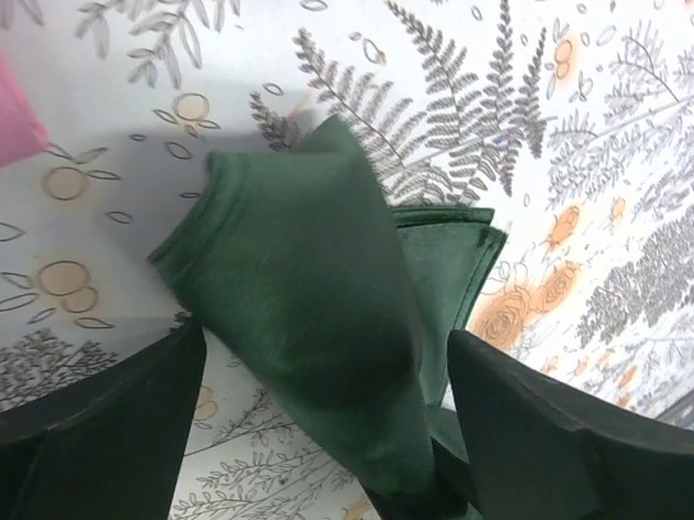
depth of the bunched napkin at (312, 275)
[inches] Just the number.
=> 5.2
For this image, is point (223, 9) less than 3.2 in away from the camera? Reply YES or NO.
=> NO
From the camera's point of view, which is nearer: point (58, 68) or point (276, 312)?
=> point (58, 68)
What's the distance to point (19, 455) from the camera position in inches? Just the number.
=> 2.4
